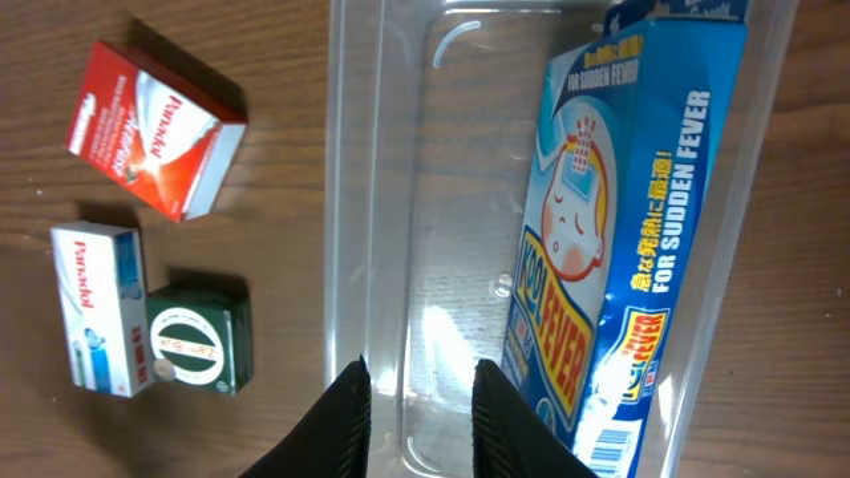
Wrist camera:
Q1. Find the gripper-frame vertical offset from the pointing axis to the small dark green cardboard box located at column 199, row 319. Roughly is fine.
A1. 90 millimeters down

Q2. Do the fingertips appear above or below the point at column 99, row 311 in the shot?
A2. below

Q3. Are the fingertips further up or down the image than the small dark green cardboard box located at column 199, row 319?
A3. down

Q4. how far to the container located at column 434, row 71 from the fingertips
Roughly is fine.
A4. ~184 millimeters

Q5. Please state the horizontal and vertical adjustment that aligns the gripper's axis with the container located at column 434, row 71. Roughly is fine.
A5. 6 millimeters to the right, then 56 millimeters up

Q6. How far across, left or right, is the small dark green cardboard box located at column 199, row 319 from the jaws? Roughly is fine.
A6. 142 millimeters to the left

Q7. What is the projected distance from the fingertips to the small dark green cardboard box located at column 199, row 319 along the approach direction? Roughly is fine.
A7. ~154 millimeters

